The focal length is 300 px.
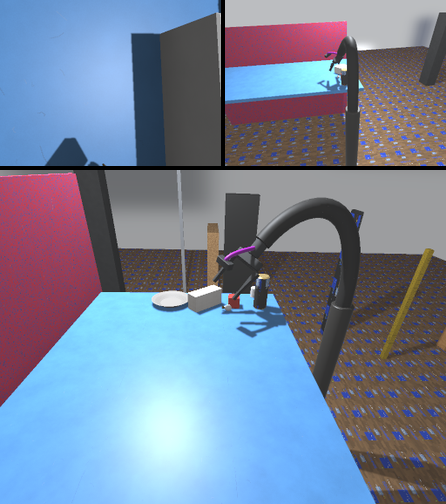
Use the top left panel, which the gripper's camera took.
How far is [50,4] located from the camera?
201mm

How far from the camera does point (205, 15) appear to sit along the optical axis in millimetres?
239

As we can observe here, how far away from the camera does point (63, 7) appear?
20.4 centimetres

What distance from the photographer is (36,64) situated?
0.197 metres

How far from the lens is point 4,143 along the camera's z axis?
19.0cm

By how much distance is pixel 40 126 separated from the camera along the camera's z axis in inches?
7.76

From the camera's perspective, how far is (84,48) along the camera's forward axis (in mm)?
208

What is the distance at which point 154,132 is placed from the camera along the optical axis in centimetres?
22.3
